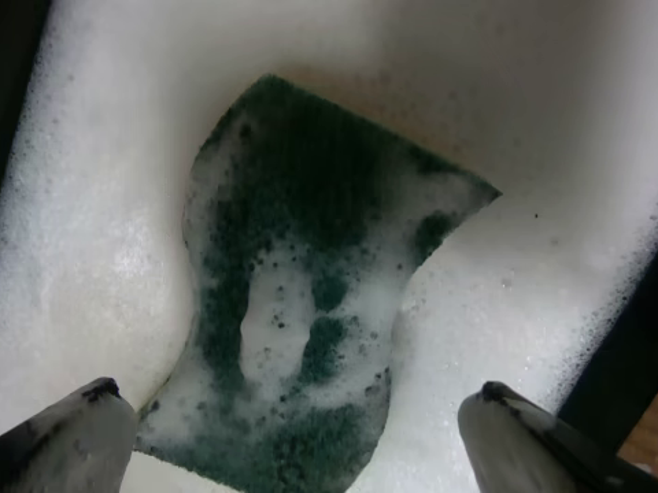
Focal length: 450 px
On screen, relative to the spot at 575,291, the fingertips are lower.
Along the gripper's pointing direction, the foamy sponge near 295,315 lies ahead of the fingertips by 1.0 in.
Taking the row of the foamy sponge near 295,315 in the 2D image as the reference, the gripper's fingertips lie below it.
